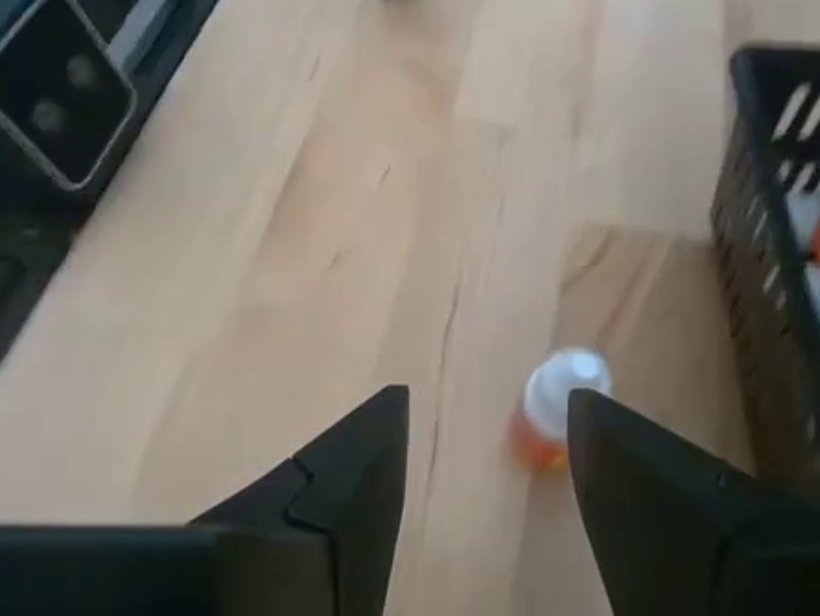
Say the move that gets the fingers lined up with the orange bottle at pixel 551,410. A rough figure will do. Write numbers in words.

right: eleven millimetres and down: seven millimetres

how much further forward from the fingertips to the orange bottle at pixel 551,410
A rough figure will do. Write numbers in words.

eleven millimetres

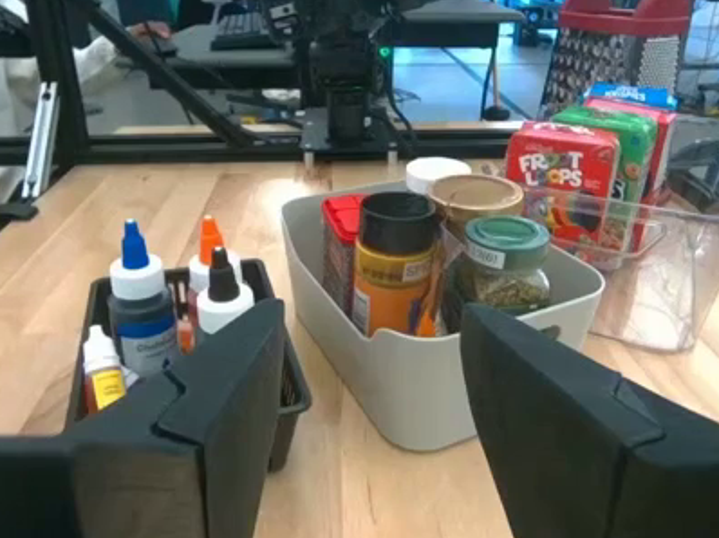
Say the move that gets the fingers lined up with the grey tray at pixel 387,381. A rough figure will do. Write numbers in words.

right: nineteen millimetres and down: one hundred thirty millimetres

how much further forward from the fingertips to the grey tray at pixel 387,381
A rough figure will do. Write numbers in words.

one hundred sixty-two millimetres

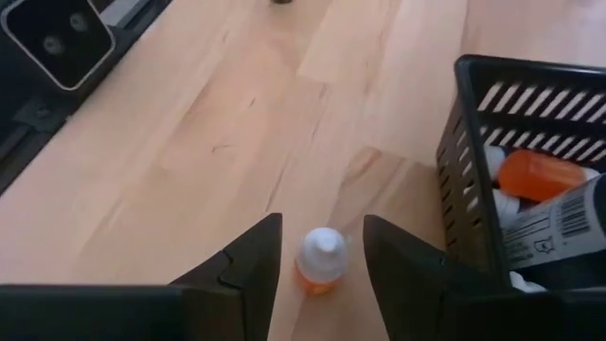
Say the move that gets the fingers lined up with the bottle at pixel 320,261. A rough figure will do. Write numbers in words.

left: four millimetres and down: three millimetres

